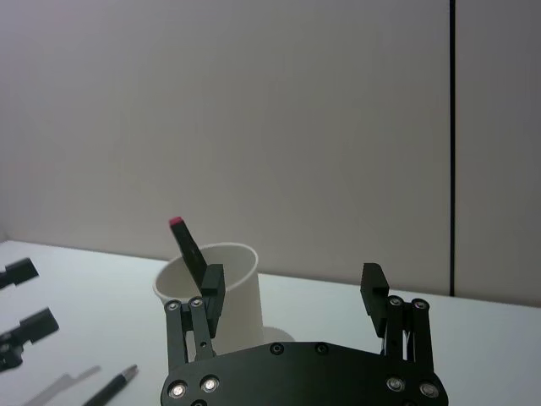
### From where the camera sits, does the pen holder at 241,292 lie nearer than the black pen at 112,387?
yes

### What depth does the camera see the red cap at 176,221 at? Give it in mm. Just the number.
303

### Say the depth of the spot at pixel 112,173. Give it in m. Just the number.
0.553

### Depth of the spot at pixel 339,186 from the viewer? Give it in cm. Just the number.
38.2

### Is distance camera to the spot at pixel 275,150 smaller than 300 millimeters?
no

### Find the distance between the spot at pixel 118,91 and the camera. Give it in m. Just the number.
0.477

